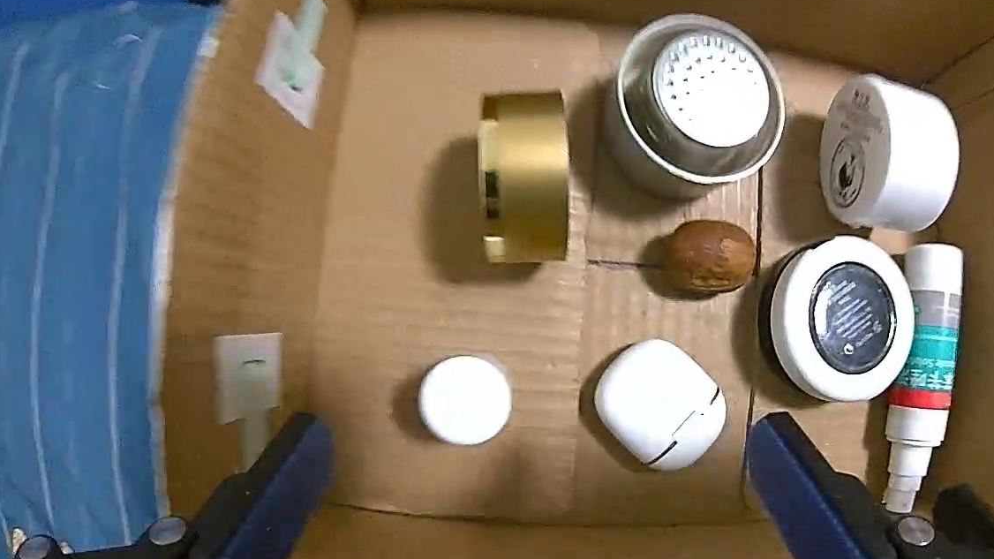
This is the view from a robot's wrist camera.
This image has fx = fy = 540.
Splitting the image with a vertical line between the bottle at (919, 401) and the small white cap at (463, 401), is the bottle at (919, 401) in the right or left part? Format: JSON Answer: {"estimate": "right"}
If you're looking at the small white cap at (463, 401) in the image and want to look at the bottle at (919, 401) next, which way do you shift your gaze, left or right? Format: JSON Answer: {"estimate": "right"}
